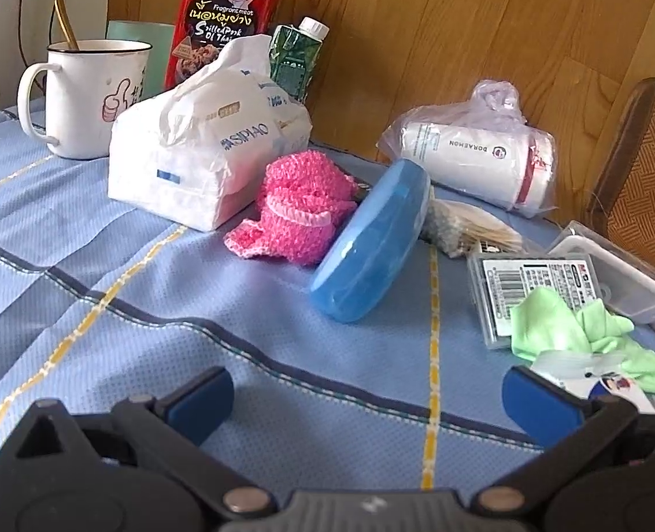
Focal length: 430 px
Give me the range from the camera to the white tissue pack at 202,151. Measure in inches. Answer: 8.7 in
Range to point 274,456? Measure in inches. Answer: 5.4 in
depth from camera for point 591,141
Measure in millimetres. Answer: 451 mm
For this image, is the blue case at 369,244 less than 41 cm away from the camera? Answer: Yep
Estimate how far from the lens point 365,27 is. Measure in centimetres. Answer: 43.5 cm
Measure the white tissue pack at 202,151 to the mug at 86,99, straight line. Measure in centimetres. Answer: 12.7 cm
